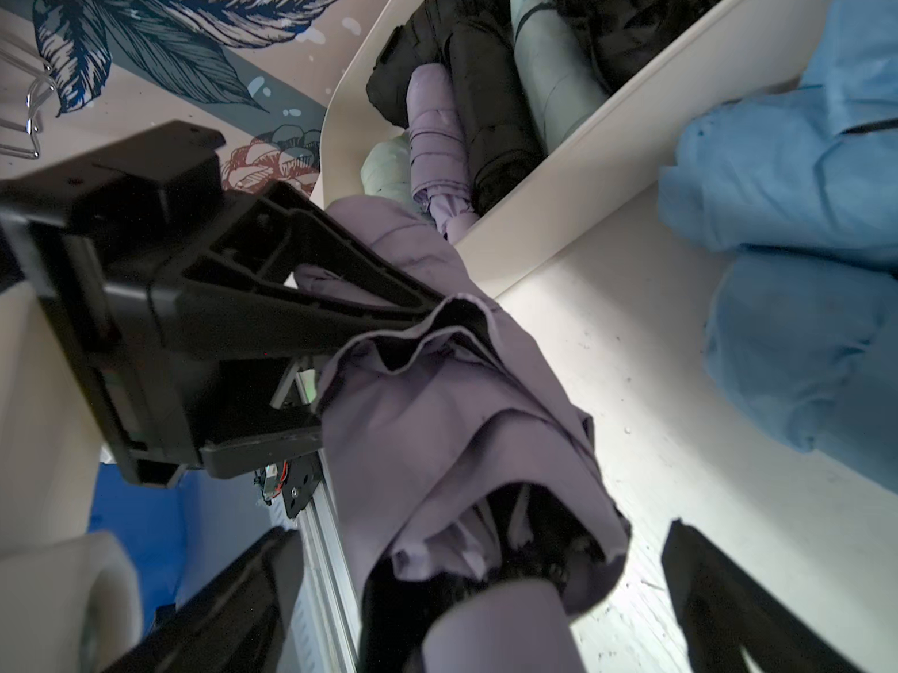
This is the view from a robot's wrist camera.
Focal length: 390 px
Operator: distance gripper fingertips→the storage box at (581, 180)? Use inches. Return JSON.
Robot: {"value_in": 6.2}
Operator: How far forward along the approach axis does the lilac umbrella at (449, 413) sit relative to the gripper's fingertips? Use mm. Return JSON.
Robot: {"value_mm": 8}
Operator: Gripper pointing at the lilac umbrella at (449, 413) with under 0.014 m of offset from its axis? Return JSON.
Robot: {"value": false}
